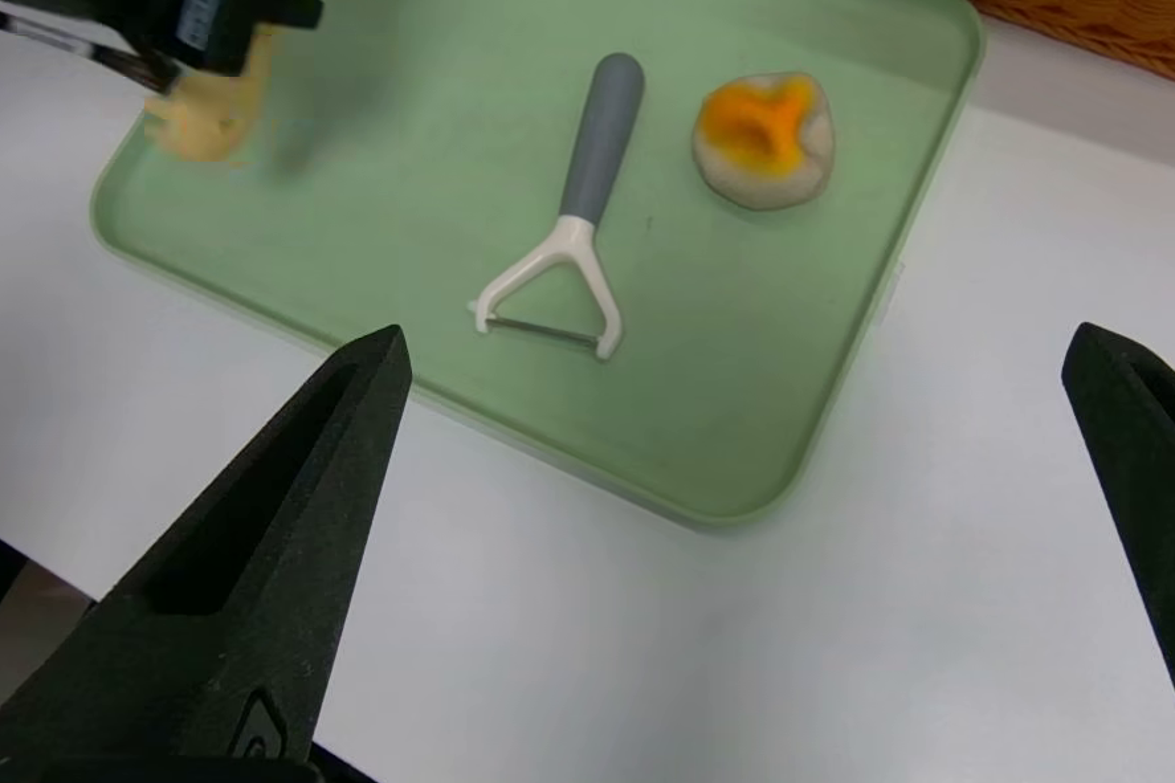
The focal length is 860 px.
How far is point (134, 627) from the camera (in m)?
0.07
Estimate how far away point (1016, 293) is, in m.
0.35
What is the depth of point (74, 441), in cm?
40.4
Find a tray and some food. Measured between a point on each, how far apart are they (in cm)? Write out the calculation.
Tray: pixel (384, 196), depth ≈ 41.5 cm
Food: pixel (762, 127), depth ≈ 34.6 cm
Gap across the image ≈ 17.5 cm
Depth gap = 41.5 - 34.6 = 6.9 cm
Straight-line distance = sqrt(gap across the image^2 + depth gap^2) = sqrt(17.5^2 + 6.9^2) = 18.8 cm
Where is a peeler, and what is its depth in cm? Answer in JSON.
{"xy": [615, 90], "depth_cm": 38.9}
